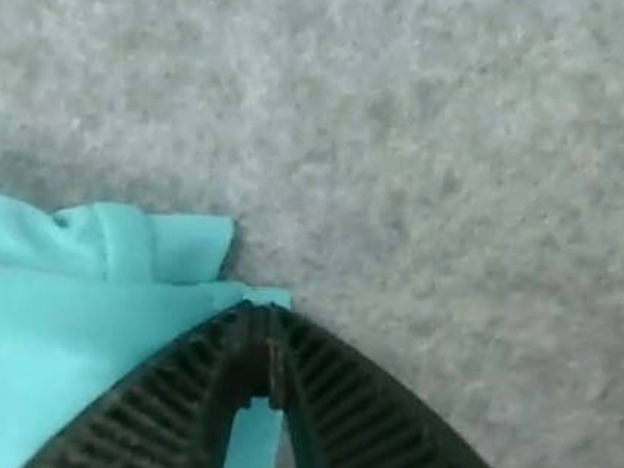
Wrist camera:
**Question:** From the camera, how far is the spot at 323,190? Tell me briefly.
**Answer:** The distance from the camera to the spot at 323,190 is 11.7 cm.

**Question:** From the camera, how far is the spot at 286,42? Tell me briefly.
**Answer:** The distance from the camera to the spot at 286,42 is 10.9 cm.

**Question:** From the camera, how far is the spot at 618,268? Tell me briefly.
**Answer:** The distance from the camera to the spot at 618,268 is 12.4 cm.

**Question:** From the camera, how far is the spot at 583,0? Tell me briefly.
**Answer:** The distance from the camera to the spot at 583,0 is 11.0 cm.

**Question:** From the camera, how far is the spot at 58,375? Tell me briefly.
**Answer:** The distance from the camera to the spot at 58,375 is 11.5 cm.

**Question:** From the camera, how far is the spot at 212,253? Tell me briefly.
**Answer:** The distance from the camera to the spot at 212,253 is 11.6 cm.

